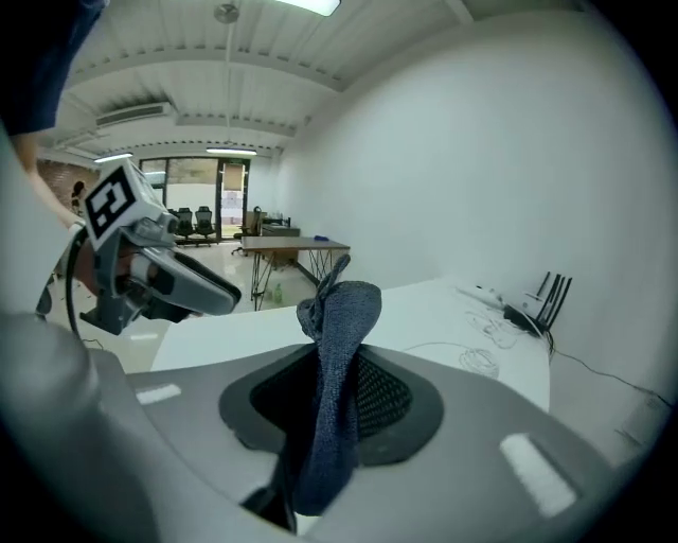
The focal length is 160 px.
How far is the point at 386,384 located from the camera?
67mm

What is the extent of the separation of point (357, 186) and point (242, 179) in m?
3.700

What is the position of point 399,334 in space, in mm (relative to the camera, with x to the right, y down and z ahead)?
(146, 163, 359)

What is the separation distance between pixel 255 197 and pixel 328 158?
287.0 cm

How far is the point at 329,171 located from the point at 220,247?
308.8 cm

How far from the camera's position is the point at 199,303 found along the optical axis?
118 millimetres

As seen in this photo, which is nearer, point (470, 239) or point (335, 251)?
point (470, 239)

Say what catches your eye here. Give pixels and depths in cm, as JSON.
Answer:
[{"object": "cloth", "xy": [340, 349], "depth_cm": 8.8}]

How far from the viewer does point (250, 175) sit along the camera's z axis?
340.9cm

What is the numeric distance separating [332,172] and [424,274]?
4.655 ft

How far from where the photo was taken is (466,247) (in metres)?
0.693

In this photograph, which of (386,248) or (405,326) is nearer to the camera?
(405,326)

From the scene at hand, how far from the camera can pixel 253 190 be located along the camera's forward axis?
3.568 metres

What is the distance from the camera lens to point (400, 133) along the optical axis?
0.890 m

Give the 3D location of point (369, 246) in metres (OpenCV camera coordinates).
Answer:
(0.240, -0.164, 1.271)

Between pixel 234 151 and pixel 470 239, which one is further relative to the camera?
pixel 234 151

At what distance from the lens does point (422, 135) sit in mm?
773

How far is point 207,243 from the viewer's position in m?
3.217
